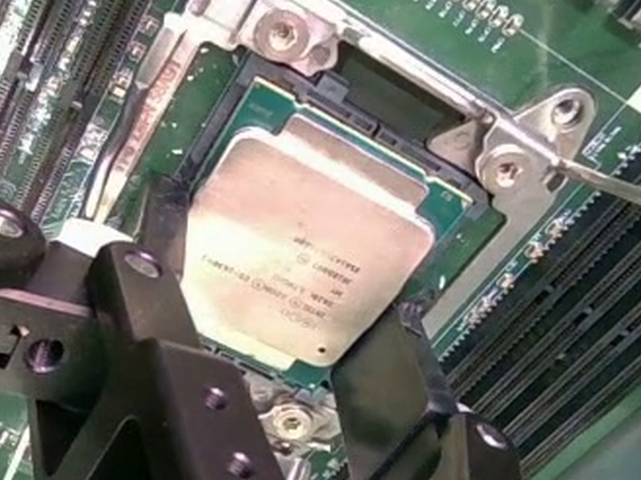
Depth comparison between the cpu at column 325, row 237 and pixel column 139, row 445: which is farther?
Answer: cpu at column 325, row 237
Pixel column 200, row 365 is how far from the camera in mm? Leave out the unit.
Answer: 86
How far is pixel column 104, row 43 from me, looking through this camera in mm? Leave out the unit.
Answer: 129
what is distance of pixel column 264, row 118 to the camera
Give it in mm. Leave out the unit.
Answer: 135
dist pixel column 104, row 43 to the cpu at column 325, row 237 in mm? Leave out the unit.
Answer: 51
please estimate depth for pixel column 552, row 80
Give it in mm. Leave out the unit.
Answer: 141
